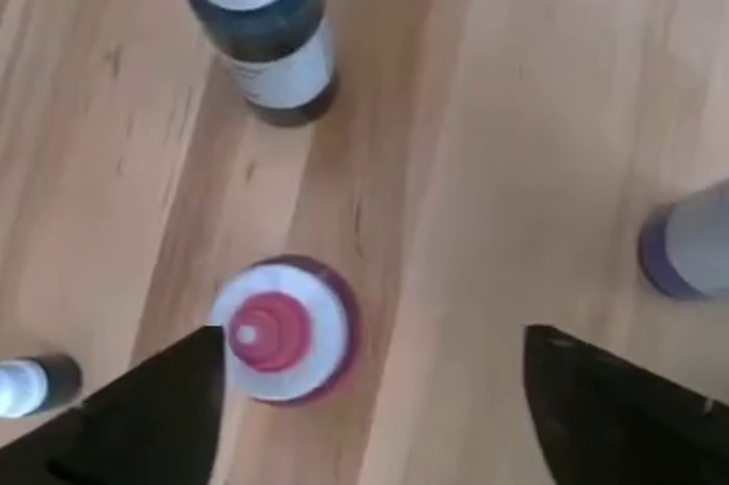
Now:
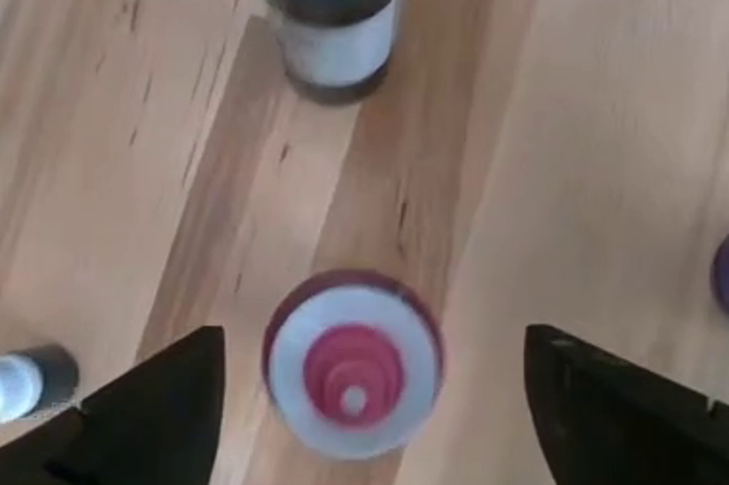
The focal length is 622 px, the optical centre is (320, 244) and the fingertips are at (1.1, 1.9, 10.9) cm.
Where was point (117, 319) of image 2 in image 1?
[112, 326]
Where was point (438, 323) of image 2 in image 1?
[394, 310]
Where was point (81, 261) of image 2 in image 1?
[79, 279]
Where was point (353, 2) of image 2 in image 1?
[281, 40]
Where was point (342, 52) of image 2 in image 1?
[282, 81]
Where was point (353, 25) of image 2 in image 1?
[285, 58]
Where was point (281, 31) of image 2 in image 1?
[230, 68]
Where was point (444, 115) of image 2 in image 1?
[388, 128]
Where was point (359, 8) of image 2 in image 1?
[287, 44]
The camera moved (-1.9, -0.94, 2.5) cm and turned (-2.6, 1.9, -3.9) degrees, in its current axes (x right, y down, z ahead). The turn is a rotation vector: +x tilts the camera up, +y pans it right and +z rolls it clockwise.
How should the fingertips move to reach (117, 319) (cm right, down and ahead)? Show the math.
In image 1: (112, 326)
Lens distortion: small
Corrected for the turn = (112, 326) rotated by (2.6, -1.9, 3.9) degrees = (86, 283)
Shift in y = 283 - 319 = -36 px
Pixels from centre = 283 - 244 = 39 px
Depth = (focal length * move down - pixels from centre * move ahead) / shift = (622 * (-0.94) - 39 * 2.5) / (-36) = (-584.68 - 97.5) / (-36) = -682.18 / (-36) = 18.9 cm
Right of the camera = (x - centre x) * depth / focal length = (117 - 320) * 18.9 / 622 = -6.2 cm
Down from the camera = (y - centre y) * depth / focal length = (319 - 244) * 18.9 / 622 = 2.3 cm
From the fingertips = (right, down, depth) - fingertips = (-6.2, 2.3, 18.9) - (1.1, 1.9, 10.9) = (-7.3, 0.4, 8.0) cm
Between the fingers? no
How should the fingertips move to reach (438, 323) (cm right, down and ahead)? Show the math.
In image 1: (394, 310)
Lens distortion: small
Corrected for the turn = (394, 310) rotated by (2.6, -1.9, 3.9) degrees = (369, 286)
Shift in x = 369 - 438 = -69 px
Pixels from centre = 369 - 320 = 49 px
Depth = (focal length * move right - pixels from centre * move ahead) / shift = (622 * (-1.9) - 49 * 2.5) / (-69) = (-1181.8 - 122.5) / (-69) = -1304.3 / (-69) = 18.9 cm
Right of the camera = (x - centre x) * depth / focal length = (438 - 320) * 18.9 / 622 = 3.6 cm
Down from the camera = (y - centre y) * depth / focal length = (323 - 244) * 18.9 / 622 = 2.4 cm
From the fingertips = (right, down, depth) - fingertips = (3.6, 2.4, 18.9) - (1.1, 1.9, 10.9) = (2.5, 0.5, 8.0) cm
Between the fingers? no
